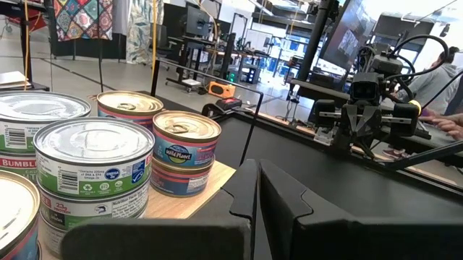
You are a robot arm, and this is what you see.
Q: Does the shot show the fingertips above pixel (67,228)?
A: Yes.
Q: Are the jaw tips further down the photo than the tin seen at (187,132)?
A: Yes.
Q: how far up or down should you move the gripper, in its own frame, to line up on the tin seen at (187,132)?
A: Down by 0.037 m.
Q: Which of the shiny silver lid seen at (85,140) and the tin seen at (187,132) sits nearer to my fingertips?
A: The shiny silver lid.
